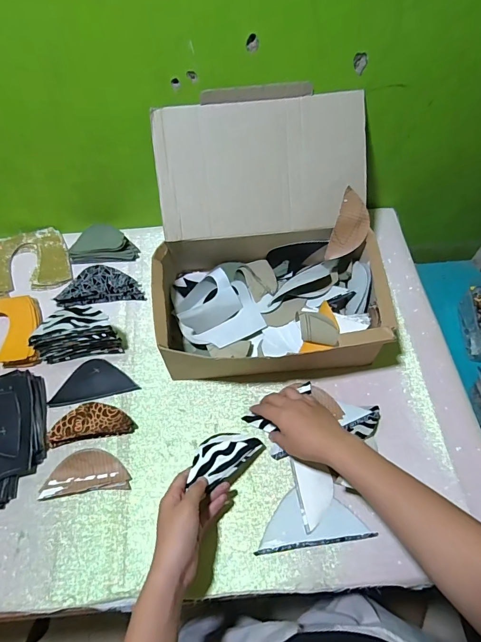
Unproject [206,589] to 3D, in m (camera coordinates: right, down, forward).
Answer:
(-0.041, 0.320, 0.449)

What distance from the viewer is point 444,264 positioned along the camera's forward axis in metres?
0.815

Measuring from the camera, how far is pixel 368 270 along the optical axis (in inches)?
23.02

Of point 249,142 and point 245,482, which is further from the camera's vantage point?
point 249,142

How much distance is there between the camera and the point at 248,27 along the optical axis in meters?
0.473

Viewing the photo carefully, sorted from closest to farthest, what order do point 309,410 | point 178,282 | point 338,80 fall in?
point 309,410
point 338,80
point 178,282

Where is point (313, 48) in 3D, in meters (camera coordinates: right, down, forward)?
(0.097, -0.359, 0.498)

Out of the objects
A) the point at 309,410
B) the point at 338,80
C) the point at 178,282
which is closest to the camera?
the point at 309,410

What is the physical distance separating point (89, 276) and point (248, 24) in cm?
44.8

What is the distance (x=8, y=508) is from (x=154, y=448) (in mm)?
198

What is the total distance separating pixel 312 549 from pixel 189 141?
1.898ft

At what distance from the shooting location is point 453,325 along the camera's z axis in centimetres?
75.6

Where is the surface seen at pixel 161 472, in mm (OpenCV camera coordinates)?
(-108, 208, 518)

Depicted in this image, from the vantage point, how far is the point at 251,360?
54.8cm

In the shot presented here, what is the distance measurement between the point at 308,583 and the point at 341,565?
0.147ft

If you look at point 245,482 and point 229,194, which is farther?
point 229,194

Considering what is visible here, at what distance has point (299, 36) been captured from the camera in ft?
1.586

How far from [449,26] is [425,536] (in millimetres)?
609

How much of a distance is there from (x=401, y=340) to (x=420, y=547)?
0.323 meters

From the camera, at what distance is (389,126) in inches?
23.38

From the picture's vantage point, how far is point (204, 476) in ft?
1.544

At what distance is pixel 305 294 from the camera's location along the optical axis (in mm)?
617
